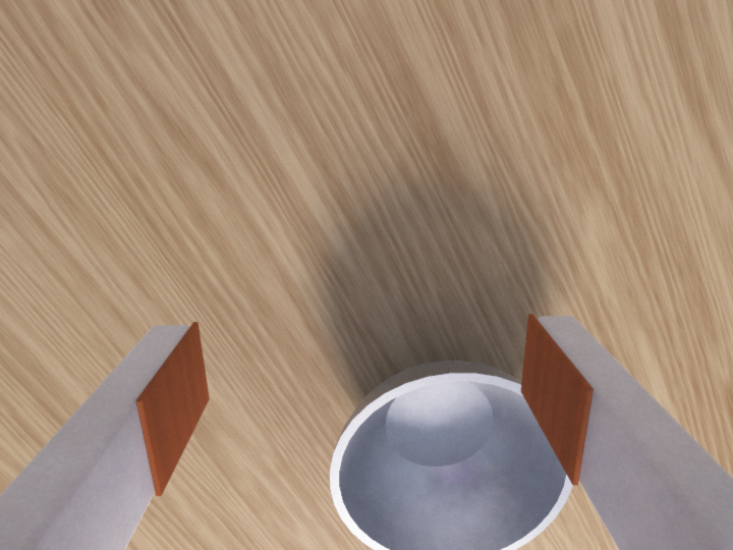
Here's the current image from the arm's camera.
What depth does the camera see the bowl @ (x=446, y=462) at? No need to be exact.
20 cm
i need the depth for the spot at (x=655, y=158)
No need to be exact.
16 cm
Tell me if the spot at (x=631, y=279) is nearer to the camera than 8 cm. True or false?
false
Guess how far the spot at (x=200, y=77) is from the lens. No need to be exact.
15 cm
